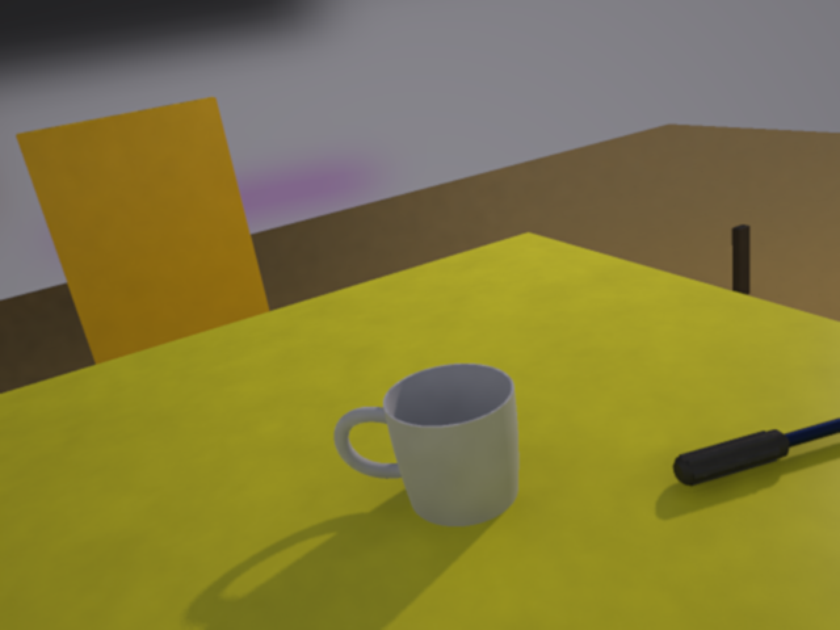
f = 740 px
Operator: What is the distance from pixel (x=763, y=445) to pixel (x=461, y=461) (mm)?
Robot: 191
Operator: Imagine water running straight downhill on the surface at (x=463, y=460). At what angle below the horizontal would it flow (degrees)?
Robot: 87
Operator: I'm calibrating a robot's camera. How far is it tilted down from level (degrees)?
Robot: 21
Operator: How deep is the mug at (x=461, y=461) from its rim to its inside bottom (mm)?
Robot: 68
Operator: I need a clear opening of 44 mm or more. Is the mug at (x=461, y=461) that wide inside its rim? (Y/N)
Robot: Y
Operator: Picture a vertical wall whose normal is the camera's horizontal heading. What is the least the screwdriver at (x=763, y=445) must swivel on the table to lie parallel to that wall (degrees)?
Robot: 14
